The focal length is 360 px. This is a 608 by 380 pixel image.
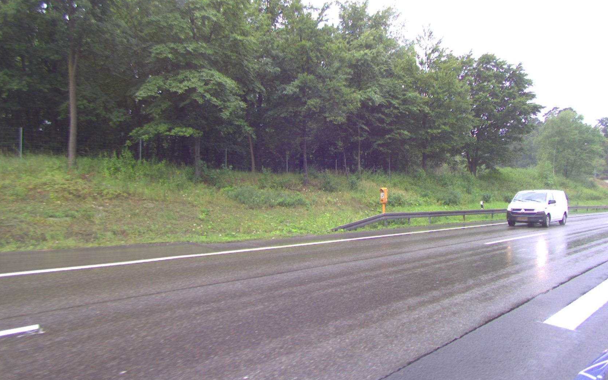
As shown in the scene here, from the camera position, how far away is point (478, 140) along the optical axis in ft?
125

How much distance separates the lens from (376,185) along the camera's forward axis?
2642 centimetres

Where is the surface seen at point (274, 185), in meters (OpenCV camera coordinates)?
(-1.67, -0.27, 20.70)

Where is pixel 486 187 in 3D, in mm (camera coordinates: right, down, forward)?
(18419, -180, 36623)

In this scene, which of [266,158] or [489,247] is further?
[266,158]

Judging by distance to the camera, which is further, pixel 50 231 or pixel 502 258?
pixel 50 231

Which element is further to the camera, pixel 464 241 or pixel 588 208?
pixel 588 208

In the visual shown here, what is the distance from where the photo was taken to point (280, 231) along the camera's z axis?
1459 cm

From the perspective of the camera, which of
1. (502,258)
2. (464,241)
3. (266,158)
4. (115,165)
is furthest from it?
(266,158)

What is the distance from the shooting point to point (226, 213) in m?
15.0

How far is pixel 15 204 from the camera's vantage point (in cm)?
1123

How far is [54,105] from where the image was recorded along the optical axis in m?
19.1

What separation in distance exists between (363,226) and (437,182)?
18.8m

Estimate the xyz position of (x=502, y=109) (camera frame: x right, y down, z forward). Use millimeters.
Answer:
(21256, -8339, 39012)

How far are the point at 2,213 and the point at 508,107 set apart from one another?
1584 inches

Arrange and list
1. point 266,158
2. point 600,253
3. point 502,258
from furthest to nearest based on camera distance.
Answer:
point 266,158 > point 600,253 > point 502,258

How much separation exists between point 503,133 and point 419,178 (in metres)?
23.6

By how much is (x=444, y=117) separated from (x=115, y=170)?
88.7ft

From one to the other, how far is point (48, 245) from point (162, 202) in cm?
444

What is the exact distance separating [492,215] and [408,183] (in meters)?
6.48

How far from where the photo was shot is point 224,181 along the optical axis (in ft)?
61.3

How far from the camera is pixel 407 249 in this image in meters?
10.3

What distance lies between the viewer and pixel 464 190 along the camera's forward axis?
109ft
